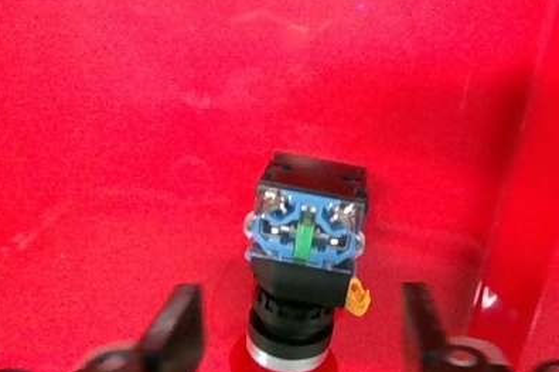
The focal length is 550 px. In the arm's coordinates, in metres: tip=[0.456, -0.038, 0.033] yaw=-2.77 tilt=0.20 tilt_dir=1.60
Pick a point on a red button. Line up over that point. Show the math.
Red button: at (304, 253)
Spot straight below the gripper: (303, 328)
Offset right in the image ≈ 0.002 m
Offset up in the image ≈ 0.026 m
Image right, in the arm's axes = (cos(yaw), sin(yaw)) = (cos(-2.77), sin(-2.77)) = (-0.932, -0.363)
Image up, in the arm's axes = (-sin(yaw), cos(yaw)) = (0.363, -0.932)
Move = offset right × image right + offset up × image up = 0.002 × (-0.932, -0.363) + 0.026 × (0.363, -0.932) = (0.008, -0.025) m
Goal = tip + move = (0.456, -0.038) + (0.008, -0.025) = (0.464, -0.063) m
Distance to move = √(0.008² + (-0.025)²) = 0.026 m
Lined up already (within 0.02 m)? 0.026 ≥ 0.02, so no
